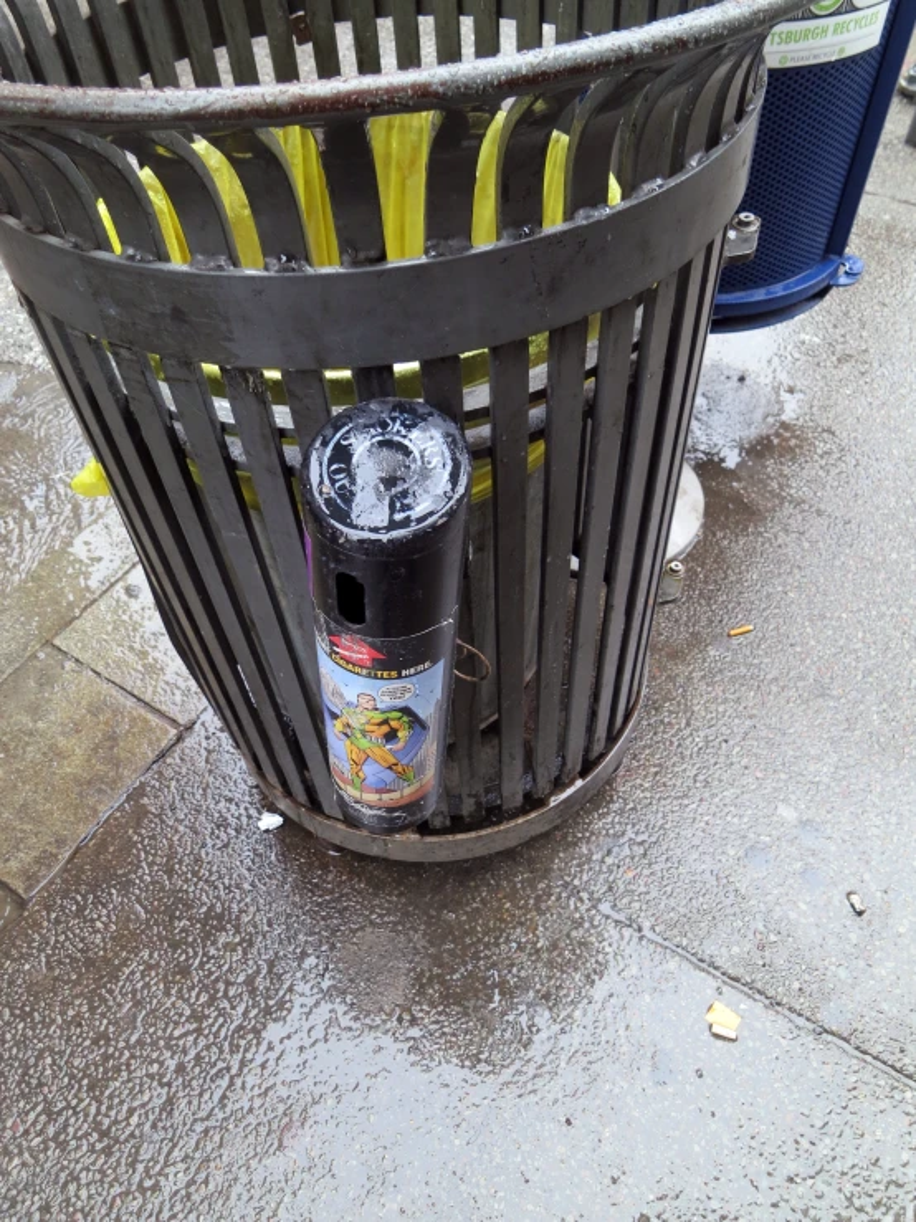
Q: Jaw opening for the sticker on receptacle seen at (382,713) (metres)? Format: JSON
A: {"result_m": 0.12}
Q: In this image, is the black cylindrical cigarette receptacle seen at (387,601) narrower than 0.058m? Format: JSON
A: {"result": false}
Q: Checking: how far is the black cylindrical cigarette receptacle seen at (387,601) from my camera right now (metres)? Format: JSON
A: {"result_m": 1.20}
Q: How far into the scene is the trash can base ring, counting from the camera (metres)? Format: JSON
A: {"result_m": 1.75}
